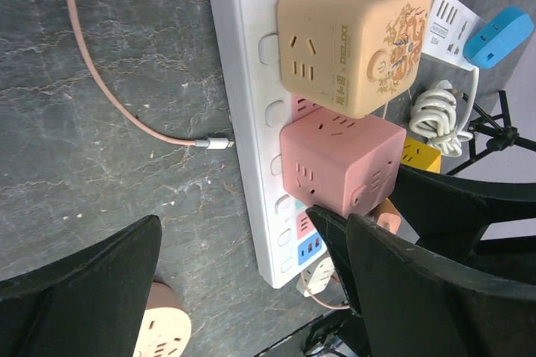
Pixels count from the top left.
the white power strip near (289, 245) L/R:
right
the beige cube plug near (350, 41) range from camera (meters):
0.142
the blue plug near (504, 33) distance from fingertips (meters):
0.335
